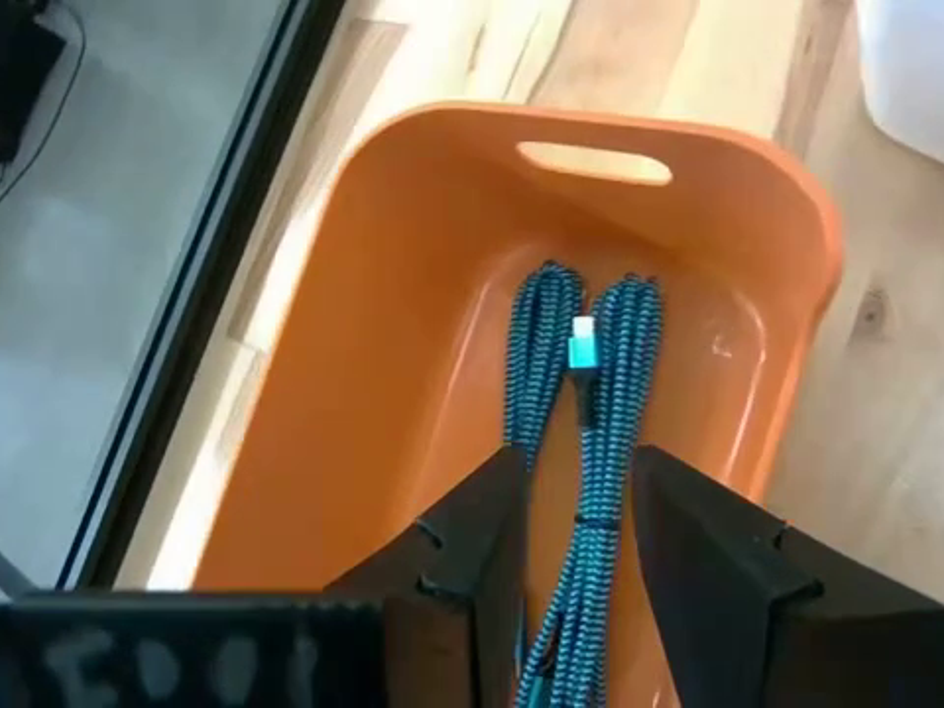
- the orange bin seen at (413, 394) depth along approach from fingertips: 5.1 inches.
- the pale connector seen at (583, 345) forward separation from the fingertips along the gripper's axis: 4.1 inches.
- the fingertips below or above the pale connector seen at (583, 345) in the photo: Below.
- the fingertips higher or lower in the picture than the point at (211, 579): Higher.
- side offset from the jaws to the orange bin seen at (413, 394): 2.0 inches left.
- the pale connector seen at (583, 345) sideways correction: 0.4 inches right.
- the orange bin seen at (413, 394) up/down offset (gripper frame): 1.6 inches down.
